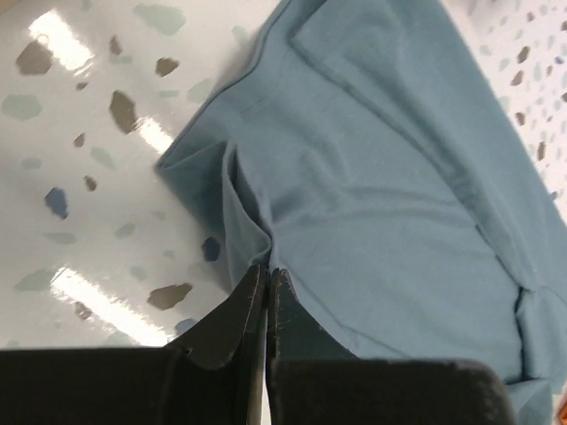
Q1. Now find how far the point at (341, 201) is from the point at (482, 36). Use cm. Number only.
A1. 20.4

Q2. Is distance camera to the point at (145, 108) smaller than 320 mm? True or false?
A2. true

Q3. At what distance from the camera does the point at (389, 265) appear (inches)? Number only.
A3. 12.4

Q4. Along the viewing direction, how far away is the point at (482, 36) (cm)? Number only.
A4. 32.4

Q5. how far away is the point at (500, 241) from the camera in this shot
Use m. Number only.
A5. 0.384

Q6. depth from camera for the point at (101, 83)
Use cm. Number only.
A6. 18.6

